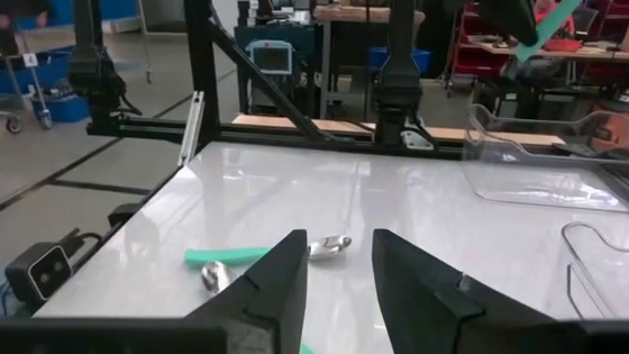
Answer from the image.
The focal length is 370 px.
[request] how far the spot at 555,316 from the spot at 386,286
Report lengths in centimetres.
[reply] About 37.1 cm.
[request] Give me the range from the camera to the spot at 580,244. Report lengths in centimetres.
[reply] About 47.2 cm.
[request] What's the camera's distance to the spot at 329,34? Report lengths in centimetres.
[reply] About 268.9 cm.
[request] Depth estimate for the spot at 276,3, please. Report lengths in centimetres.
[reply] About 276.4 cm.
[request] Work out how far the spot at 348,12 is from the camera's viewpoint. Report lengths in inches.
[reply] About 101.8 in.
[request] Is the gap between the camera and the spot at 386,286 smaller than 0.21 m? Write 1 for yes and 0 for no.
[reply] 1
